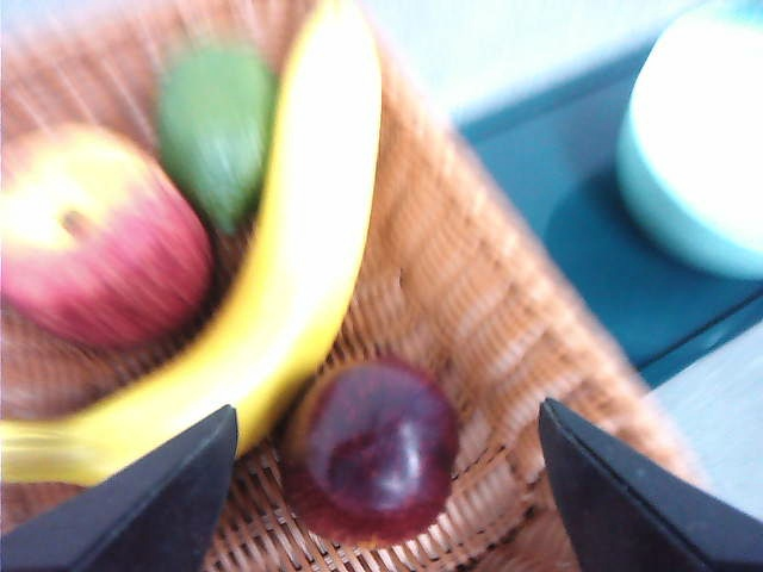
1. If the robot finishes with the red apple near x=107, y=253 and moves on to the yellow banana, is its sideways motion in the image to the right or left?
right
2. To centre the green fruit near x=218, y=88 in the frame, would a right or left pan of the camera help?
left
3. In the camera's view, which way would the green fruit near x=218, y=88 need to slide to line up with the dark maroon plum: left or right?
right
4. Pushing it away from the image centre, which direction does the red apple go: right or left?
left
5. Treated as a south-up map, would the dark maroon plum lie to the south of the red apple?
no
